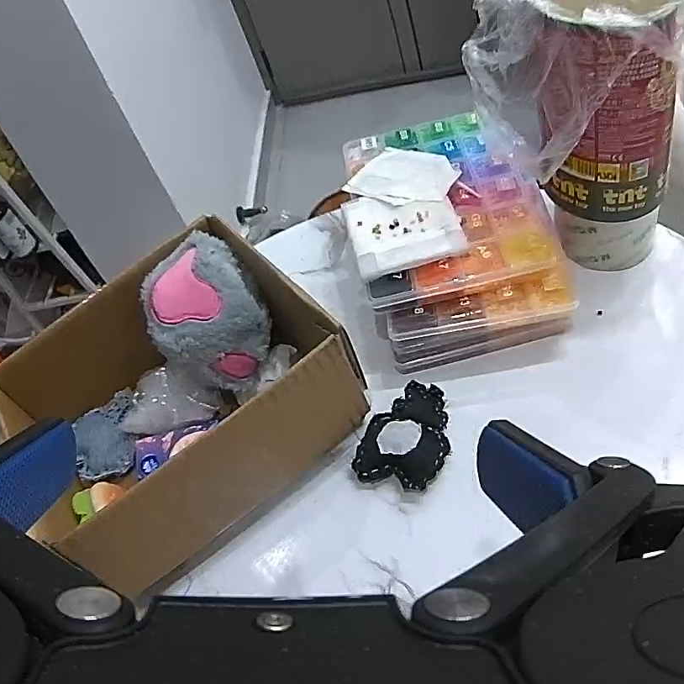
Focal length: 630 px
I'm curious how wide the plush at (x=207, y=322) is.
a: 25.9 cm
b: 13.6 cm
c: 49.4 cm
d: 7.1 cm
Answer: d: 7.1 cm
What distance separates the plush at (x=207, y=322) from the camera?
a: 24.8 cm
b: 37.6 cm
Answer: b: 37.6 cm
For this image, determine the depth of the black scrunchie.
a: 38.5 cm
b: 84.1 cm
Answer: a: 38.5 cm
